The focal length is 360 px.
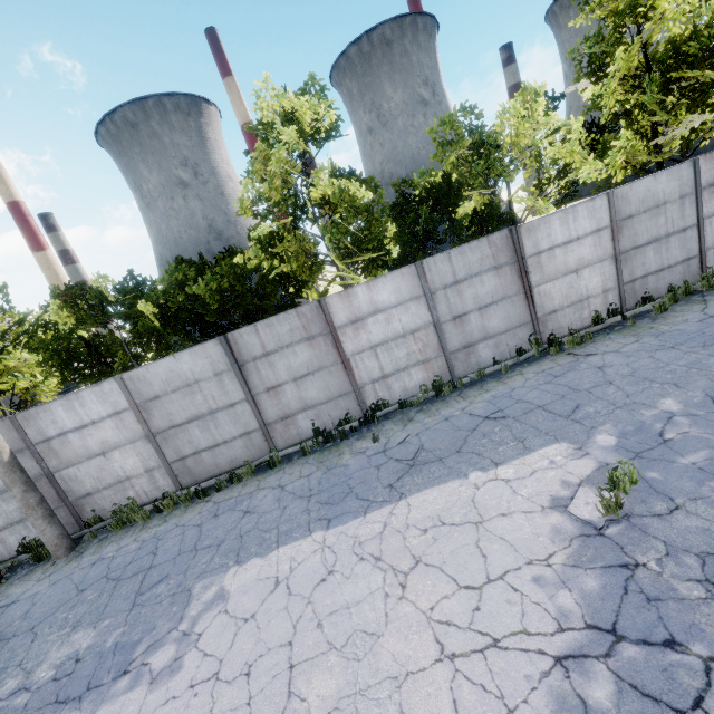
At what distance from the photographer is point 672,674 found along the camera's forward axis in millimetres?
3172

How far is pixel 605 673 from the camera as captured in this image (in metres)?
3.34

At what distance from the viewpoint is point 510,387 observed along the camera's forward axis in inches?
365

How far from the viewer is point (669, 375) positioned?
289 inches

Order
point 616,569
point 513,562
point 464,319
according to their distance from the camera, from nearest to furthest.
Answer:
1. point 616,569
2. point 513,562
3. point 464,319

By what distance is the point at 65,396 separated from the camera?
9414 millimetres

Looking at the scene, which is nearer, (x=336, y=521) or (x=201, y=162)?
(x=336, y=521)

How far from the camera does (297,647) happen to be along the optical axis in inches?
183

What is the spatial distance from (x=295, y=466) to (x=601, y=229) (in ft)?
36.1

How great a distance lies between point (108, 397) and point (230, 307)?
15.1 feet

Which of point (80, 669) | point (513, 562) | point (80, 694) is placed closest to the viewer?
point (513, 562)

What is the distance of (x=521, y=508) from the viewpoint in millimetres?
5484

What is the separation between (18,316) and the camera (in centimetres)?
1547

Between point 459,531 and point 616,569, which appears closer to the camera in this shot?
point 616,569

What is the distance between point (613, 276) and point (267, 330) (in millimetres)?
10473

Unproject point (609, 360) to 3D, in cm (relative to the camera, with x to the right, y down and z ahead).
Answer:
(621, 10, 877)

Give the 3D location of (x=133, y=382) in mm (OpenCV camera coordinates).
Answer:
(-6006, 674, 9586)

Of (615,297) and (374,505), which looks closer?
(374,505)

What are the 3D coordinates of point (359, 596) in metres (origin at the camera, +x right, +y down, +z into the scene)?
(0.04, 3.37, 5.03)

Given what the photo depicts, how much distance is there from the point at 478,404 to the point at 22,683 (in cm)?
988

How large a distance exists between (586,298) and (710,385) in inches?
192

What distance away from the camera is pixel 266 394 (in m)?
10.2

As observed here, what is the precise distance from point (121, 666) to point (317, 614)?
10.4 ft
